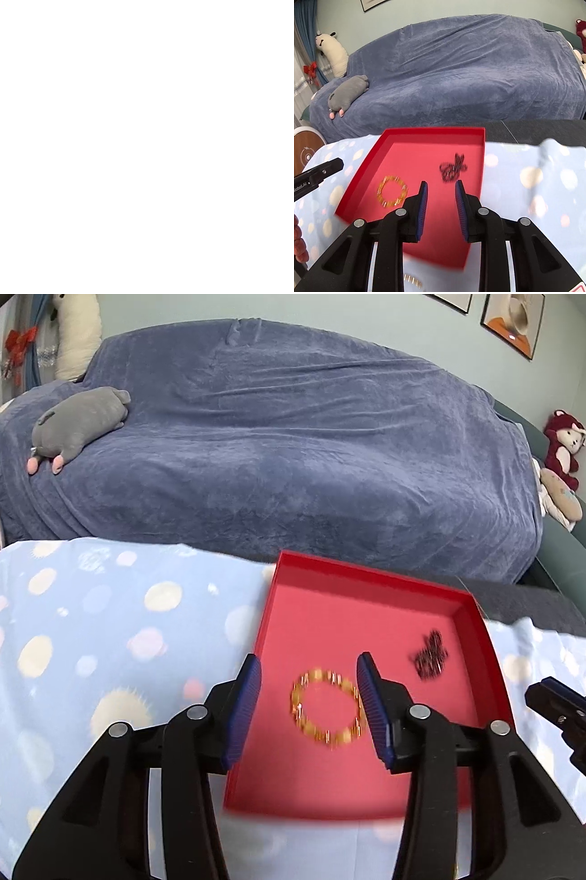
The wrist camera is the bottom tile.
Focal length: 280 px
Depth comparison of the spot at pixel (248, 670) and the pale blue spotted cloth at (82, 637): the farther is the pale blue spotted cloth at (82, 637).
As the crow flies, the red tray at (472, 625) to the pale blue spotted cloth at (82, 637) is 440 mm.
From the lens, the spot at pixel (215, 370) is about 839 mm away.
